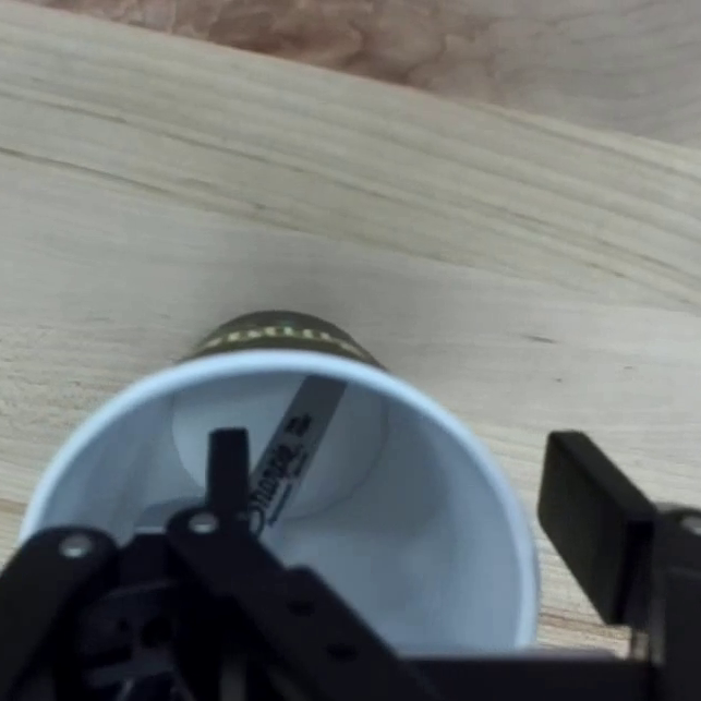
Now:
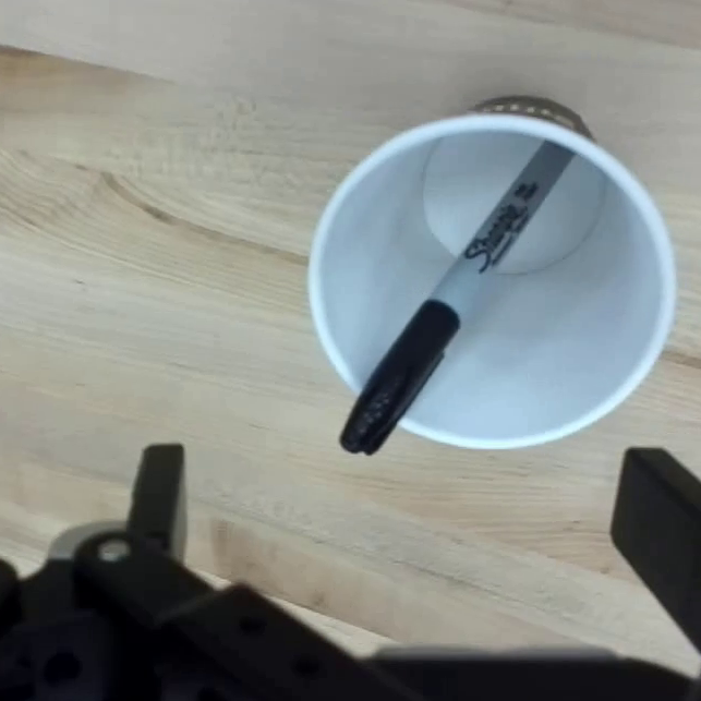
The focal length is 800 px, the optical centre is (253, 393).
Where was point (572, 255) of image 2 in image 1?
[355, 494]
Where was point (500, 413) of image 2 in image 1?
out of view
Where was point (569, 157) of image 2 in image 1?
[342, 387]
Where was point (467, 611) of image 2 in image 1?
out of view
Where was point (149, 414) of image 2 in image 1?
out of view
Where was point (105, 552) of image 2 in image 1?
on the gripper
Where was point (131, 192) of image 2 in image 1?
out of view
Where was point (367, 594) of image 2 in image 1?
out of view
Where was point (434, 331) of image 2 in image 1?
hidden
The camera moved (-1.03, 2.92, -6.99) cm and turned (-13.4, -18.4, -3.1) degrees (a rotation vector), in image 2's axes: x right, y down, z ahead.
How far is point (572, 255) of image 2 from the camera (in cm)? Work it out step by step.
In image 1: (355, 494)
Lens distortion: small
Corrected for the turn = (355, 494) rotated by (13.4, 18.4, 3.1) degrees = (637, 319)
Parallax in x = 637 - 572 = 65 px
Pixels from centre = 637 - 253 = 384 px
Depth = (focal length · move right - pixels from centre · move ahead) / parallax = (800 · (-1.03) - 384 · (-6.99)) / 65 = (-824 - (-2684.16)) / 65 = 1860.16 / 65 = 28.6 cm
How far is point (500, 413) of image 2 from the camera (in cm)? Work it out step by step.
In image 1: out of view, so can't triangulate
Depth by eye ≈ 23.3 cm
